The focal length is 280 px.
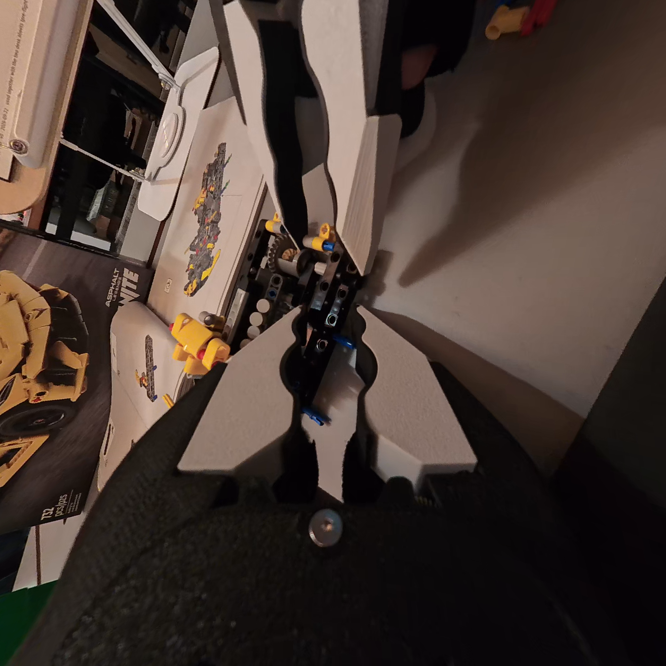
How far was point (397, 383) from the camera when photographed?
3.39 inches

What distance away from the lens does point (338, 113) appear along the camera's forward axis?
0.094 meters

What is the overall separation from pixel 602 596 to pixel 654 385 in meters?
0.058

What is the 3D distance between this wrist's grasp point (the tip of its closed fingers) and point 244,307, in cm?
5.1

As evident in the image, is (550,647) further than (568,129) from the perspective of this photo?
No

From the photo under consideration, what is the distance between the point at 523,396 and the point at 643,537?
46 millimetres

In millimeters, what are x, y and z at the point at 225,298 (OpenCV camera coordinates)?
(-94, -30, 245)

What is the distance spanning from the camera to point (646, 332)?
8.5 cm

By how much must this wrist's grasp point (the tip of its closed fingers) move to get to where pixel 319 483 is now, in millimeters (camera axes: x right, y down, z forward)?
(-8, 101, 8)

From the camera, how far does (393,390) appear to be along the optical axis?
0.083 meters

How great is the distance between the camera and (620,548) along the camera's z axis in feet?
0.242

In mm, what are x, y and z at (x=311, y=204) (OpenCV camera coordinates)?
(-15, -92, 199)

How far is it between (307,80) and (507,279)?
123mm

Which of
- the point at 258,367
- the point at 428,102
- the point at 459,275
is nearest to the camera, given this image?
the point at 258,367

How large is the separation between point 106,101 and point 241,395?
203.5 cm

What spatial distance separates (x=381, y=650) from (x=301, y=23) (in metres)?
0.151

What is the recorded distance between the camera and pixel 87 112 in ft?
4.391

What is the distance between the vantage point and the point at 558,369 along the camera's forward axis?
0.102m

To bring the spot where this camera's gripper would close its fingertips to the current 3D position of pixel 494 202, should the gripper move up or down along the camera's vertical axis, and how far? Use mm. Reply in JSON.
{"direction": "up", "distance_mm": 44}

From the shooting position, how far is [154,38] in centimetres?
162.8

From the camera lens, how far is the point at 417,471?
6.3 centimetres

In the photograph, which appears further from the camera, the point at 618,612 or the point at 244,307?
the point at 244,307

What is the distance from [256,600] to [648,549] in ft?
0.316

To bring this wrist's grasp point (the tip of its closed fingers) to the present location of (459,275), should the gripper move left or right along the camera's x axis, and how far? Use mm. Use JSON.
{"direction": "right", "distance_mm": 58}

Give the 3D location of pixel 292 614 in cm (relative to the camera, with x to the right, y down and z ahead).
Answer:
(-0.6, 4.1, 4.0)

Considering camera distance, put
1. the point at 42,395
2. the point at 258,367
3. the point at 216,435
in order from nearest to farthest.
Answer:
the point at 216,435
the point at 258,367
the point at 42,395
